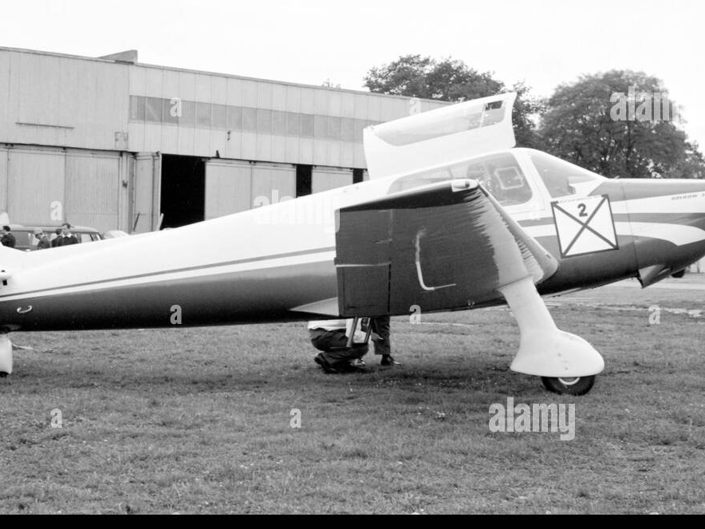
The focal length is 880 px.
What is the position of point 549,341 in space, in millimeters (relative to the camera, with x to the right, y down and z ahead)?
(1808, 705, 8239)

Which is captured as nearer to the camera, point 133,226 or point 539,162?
point 539,162

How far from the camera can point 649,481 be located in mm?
5718

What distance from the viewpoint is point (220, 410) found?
7.80m

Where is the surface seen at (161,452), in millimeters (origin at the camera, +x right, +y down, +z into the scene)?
(-1358, 1333, 6188)

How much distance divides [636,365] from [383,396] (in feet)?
11.8

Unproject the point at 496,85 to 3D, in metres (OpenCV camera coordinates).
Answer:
(12.54, -15.61, 77.32)

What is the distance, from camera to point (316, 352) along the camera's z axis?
11773 mm

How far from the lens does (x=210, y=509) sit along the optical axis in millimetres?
4975

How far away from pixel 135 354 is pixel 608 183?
243 inches

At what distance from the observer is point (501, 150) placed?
9.21m

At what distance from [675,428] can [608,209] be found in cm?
279

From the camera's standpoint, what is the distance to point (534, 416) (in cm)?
739

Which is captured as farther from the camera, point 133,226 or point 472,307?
point 133,226

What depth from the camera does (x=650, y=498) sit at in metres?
5.38

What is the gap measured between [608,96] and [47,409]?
6542cm

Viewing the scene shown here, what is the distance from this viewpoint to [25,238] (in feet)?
84.3

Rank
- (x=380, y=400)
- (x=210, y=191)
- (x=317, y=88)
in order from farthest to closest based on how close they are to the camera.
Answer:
(x=317, y=88), (x=210, y=191), (x=380, y=400)

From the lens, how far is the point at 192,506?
198 inches

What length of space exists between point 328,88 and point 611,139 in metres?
30.7

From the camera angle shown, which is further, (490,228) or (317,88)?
(317,88)

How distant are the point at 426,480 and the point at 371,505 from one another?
2.09 ft
